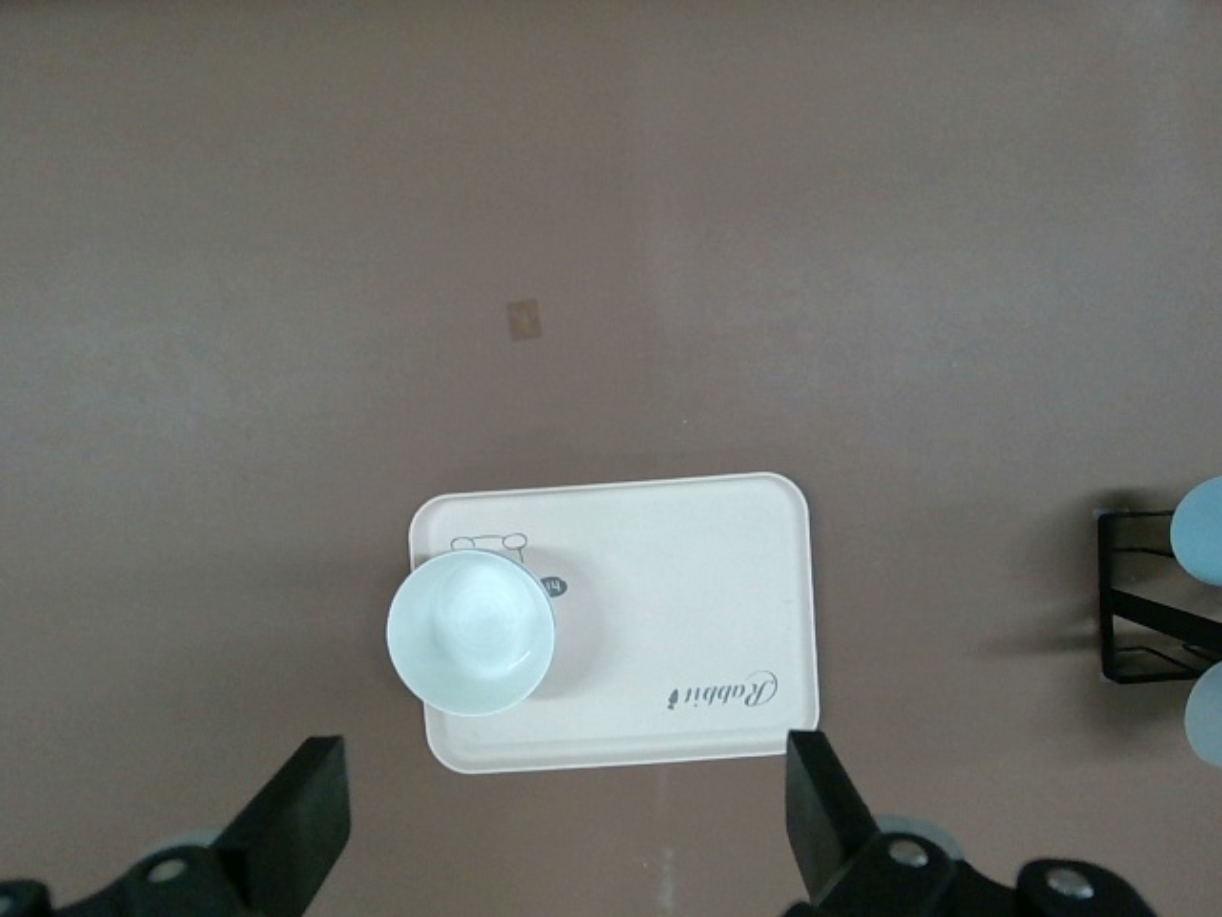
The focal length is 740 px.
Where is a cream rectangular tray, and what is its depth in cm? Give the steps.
Pixel: (676, 581)
Endpoints: (605, 485), (625, 764)
Size in the image = √((625 − 605)² + (764 − 485)²) = 280 px
Actual size ≈ 22.0 cm
Depth = focal length × actual size ÷ size in the image = 740 × 22.0 ÷ 280 = 58.1 cm
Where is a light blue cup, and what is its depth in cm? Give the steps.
Pixel: (468, 625)
Endpoints: (388, 632), (552, 632)
Size in the image = 552 − 388 = 164 px
Actual size ≈ 11.6 cm
Depth = focal length × actual size ÷ size in the image = 740 × 11.6 ÷ 164 = 52.3 cm
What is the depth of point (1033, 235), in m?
0.556
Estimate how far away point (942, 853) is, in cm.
10.5
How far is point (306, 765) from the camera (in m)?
0.135
